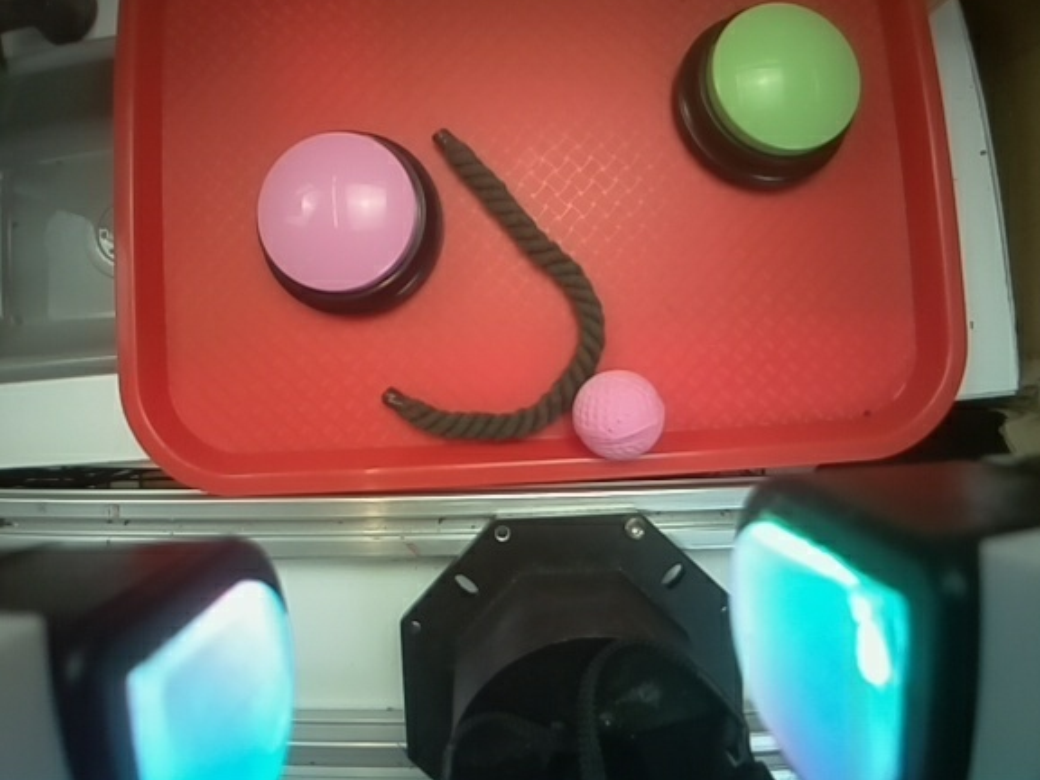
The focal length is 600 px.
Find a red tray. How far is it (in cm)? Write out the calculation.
Pixel: (511, 65)
Endpoints: (115, 209), (951, 195)
Size in the image = √((951 − 115)² + (209 − 195)²) = 836 px
Physical size ≈ 41.1 cm
Distance from the camera = focal length × physical size / size in the image = 600 × 41.1 / 836 = 29.5 cm
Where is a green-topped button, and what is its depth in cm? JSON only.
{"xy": [784, 80], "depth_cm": 25.8}
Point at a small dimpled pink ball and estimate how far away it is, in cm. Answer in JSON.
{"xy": [622, 414], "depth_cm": 26.2}
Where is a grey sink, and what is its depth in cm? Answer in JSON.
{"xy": [24, 224], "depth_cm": 29.6}
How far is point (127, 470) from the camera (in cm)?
29.1
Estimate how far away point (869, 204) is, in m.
0.29
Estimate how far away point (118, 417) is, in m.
0.29
